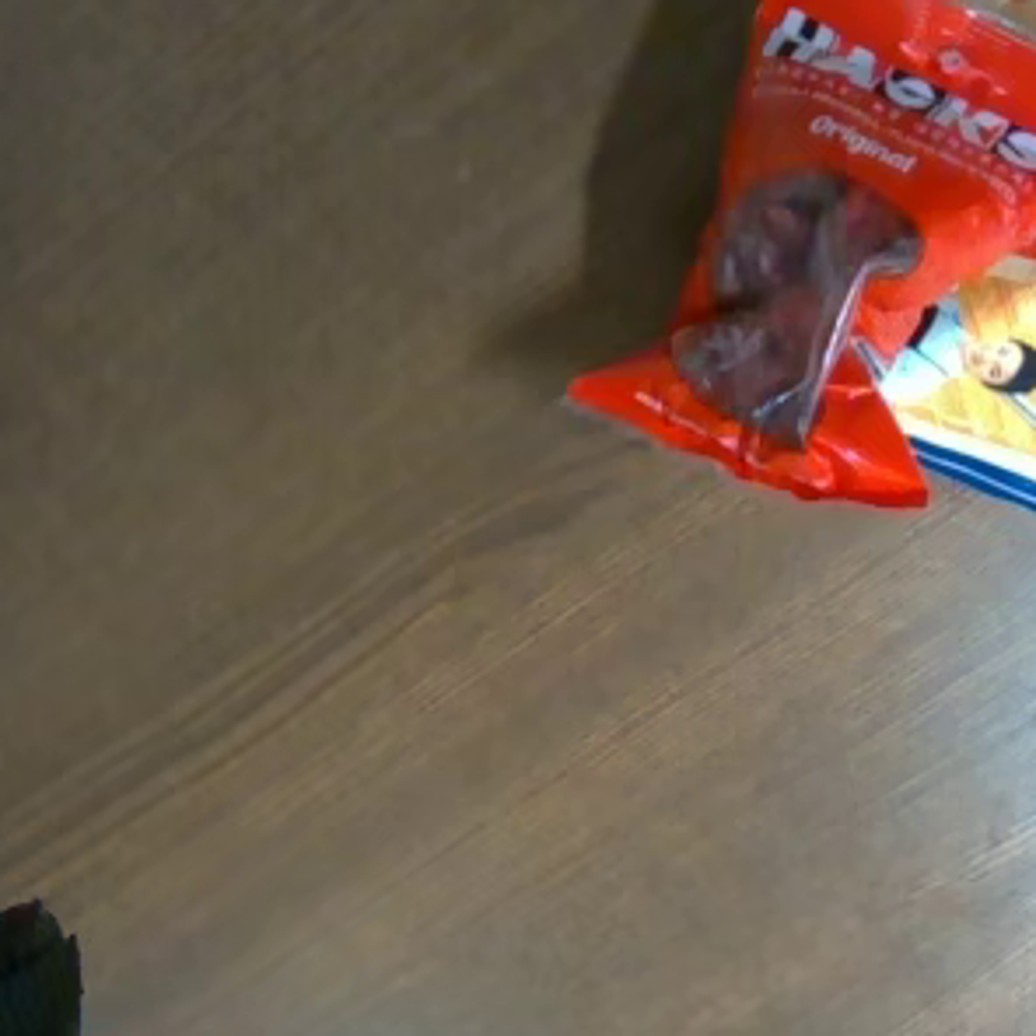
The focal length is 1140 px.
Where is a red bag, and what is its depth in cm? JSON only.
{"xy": [929, 134], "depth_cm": 30.7}
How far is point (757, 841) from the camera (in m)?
0.40
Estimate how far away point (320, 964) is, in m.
0.42
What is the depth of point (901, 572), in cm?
39.2
